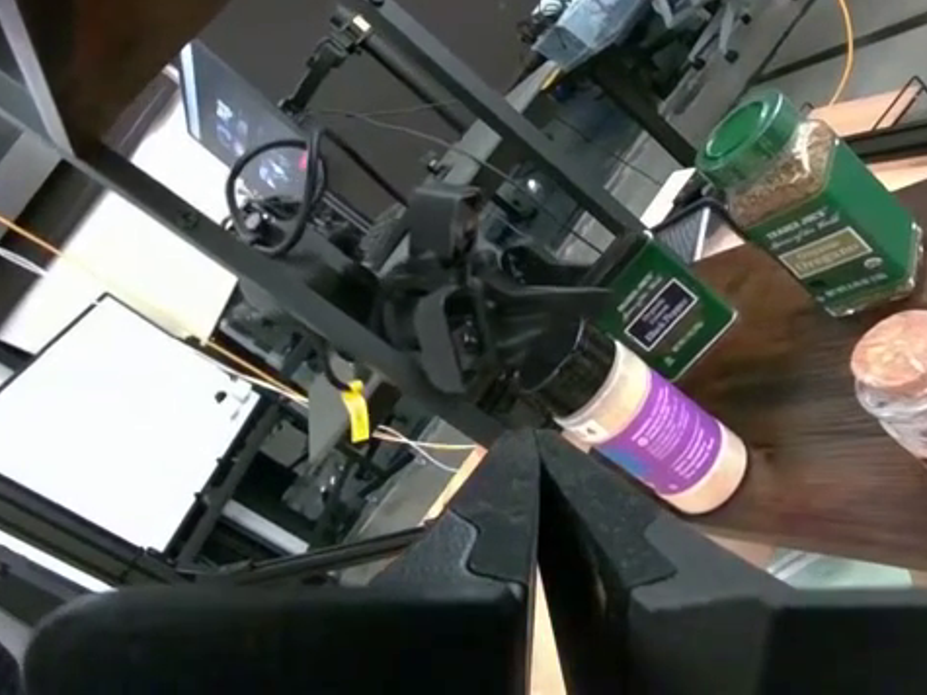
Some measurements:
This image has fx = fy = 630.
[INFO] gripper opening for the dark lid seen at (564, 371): 5.5 cm
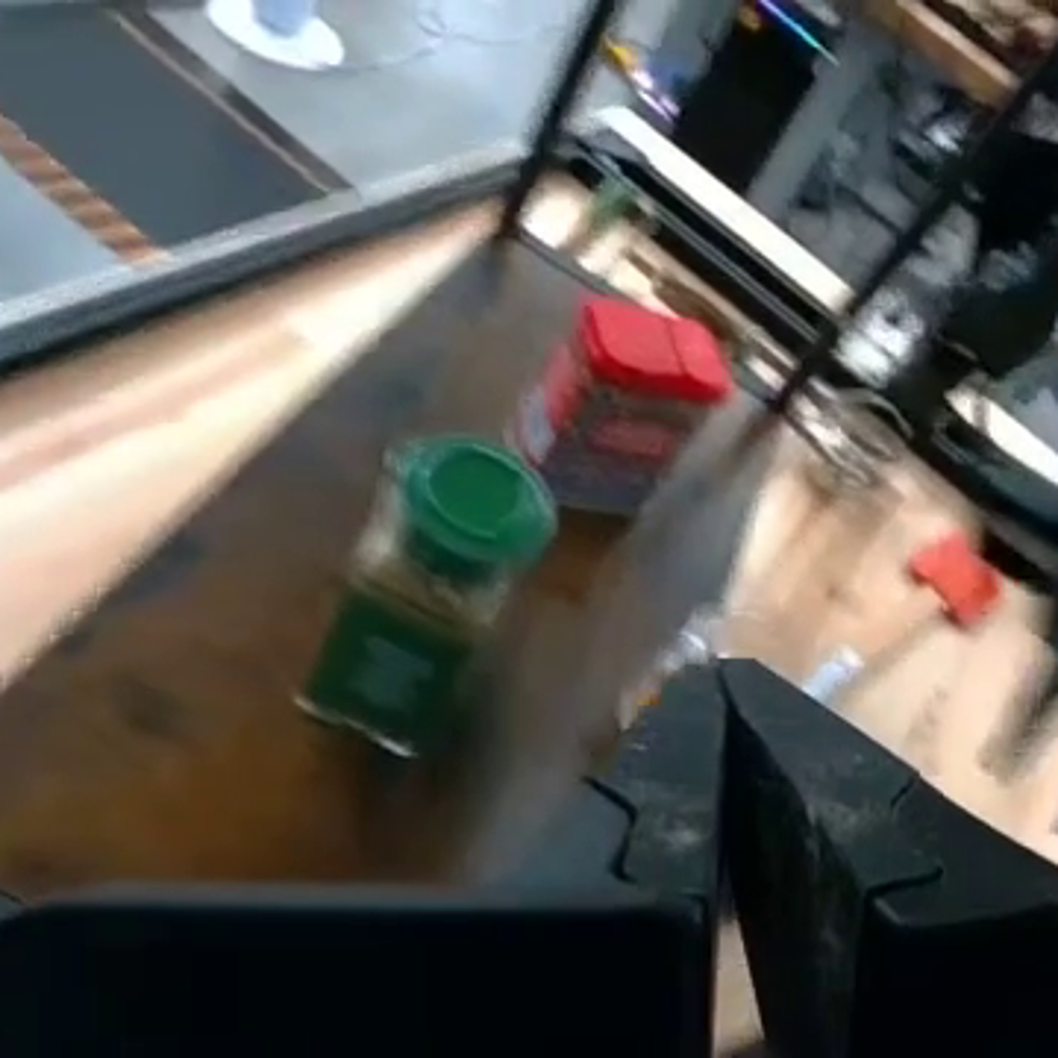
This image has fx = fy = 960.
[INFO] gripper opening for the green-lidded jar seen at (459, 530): 4.2 cm
